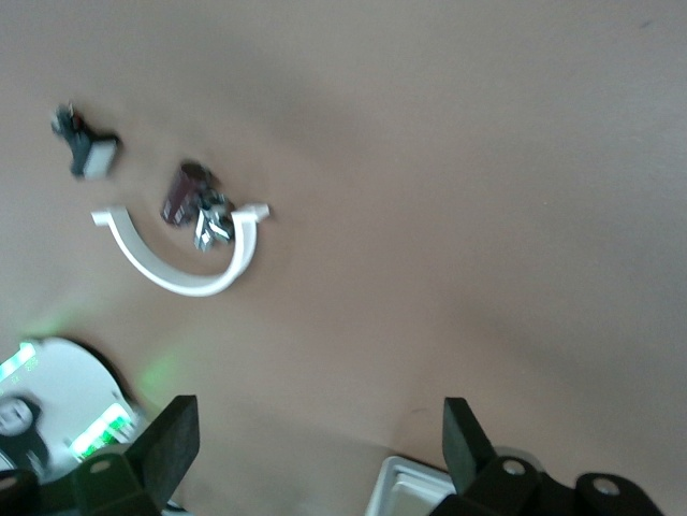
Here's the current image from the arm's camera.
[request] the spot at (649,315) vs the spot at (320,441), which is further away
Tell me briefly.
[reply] That's the spot at (320,441).
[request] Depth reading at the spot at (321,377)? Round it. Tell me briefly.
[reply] 47cm, roughly.
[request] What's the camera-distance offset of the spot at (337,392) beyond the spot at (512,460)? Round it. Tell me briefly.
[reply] Around 37cm, I think.
